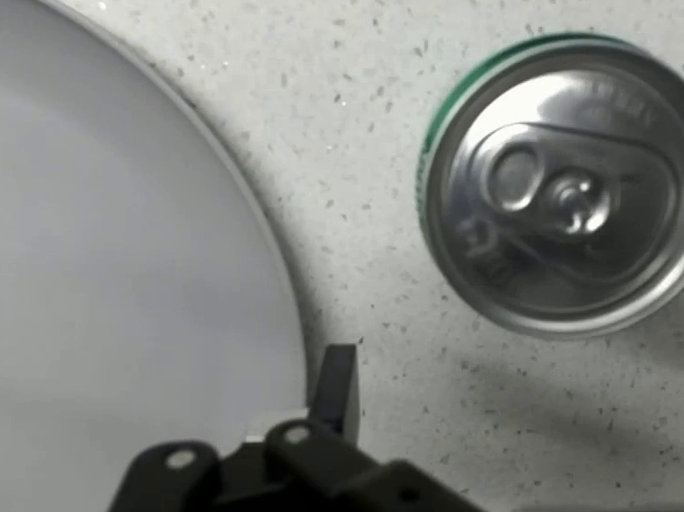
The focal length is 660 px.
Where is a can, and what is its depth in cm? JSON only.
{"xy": [571, 168], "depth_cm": 11.6}
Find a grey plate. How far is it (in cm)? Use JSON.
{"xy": [67, 330], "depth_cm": 23.3}
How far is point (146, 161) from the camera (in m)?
0.21
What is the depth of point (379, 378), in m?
0.24
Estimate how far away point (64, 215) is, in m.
0.22
